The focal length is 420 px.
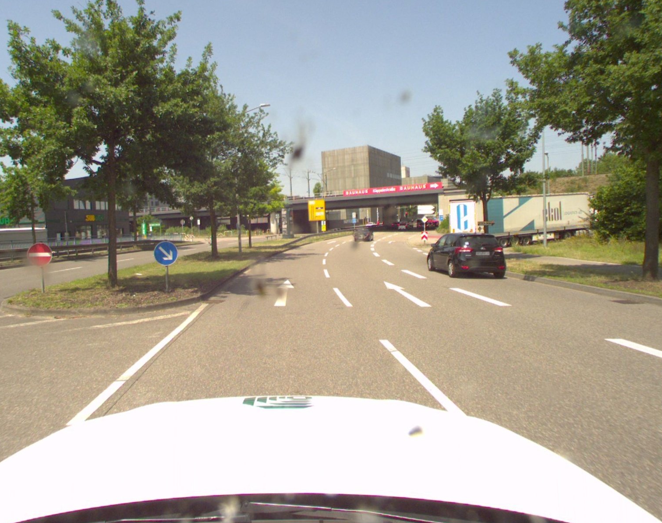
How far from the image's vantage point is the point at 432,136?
869 inches

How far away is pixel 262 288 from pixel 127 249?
26176 mm

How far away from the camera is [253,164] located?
22111 millimetres

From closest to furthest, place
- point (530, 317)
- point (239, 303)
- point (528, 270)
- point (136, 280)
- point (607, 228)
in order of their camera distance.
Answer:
point (530, 317) < point (239, 303) < point (136, 280) < point (528, 270) < point (607, 228)

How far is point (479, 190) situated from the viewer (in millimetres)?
21556

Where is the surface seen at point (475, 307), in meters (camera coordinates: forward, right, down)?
(9.44, 2.91, 0.92)

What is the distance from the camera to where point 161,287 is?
10795 millimetres

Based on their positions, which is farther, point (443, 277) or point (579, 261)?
point (579, 261)

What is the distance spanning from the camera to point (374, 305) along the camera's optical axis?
9645 millimetres

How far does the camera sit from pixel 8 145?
8.54 meters

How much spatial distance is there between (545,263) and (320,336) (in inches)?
591

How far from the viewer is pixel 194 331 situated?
670 centimetres

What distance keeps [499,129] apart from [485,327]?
15428 mm

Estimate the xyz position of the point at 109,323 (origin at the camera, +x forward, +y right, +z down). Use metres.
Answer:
(7.34, -4.07, 1.13)

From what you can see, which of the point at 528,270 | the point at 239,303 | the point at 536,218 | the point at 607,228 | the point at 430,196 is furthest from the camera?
the point at 430,196

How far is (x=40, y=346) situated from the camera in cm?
565

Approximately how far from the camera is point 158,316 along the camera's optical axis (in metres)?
8.08

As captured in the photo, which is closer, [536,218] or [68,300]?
[68,300]

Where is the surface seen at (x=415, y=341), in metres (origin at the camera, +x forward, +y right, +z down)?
(6.55, 1.18, 1.14)

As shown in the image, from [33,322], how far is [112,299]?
163cm

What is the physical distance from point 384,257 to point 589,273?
12259 millimetres

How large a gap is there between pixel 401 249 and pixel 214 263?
17893mm

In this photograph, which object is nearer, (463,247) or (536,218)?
(463,247)
